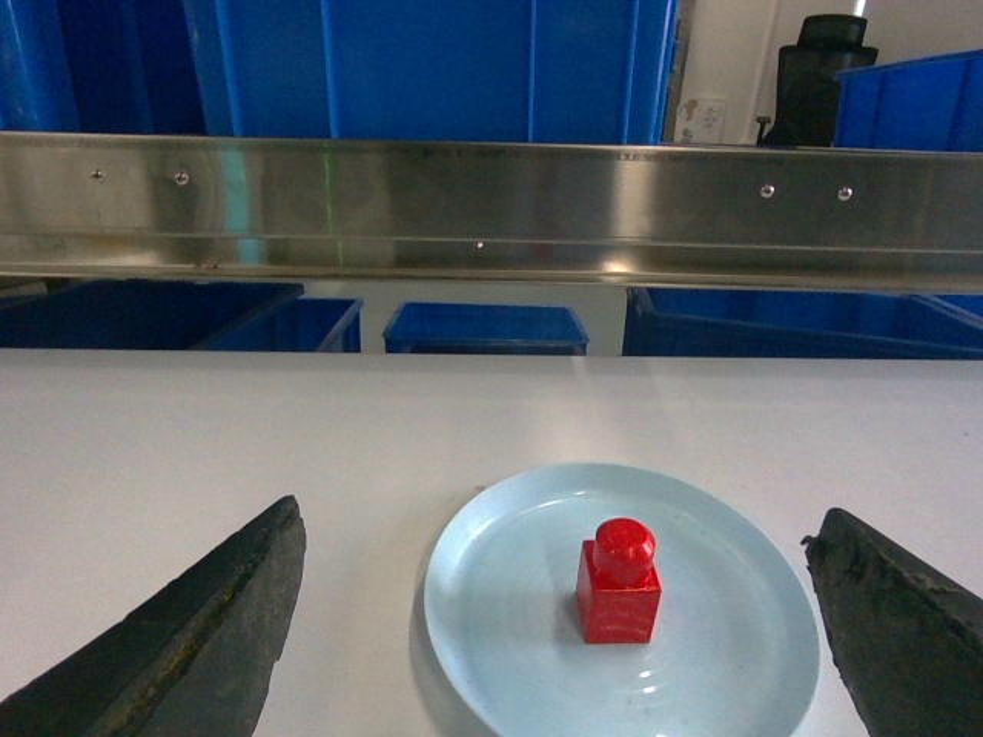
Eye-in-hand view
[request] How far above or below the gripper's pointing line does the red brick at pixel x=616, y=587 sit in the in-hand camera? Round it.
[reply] Around 15 centimeters down, I think.
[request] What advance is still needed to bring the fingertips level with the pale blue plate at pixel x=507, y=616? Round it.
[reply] 13 centimeters.
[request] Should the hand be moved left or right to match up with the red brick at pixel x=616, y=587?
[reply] Right!
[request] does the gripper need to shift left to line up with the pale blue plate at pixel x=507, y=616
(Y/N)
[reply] Y
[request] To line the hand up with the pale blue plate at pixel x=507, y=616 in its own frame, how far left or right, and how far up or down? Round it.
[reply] Go 1 centimeter left and 18 centimeters down.
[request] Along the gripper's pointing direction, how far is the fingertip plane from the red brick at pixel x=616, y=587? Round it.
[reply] Looks like 12 centimeters.
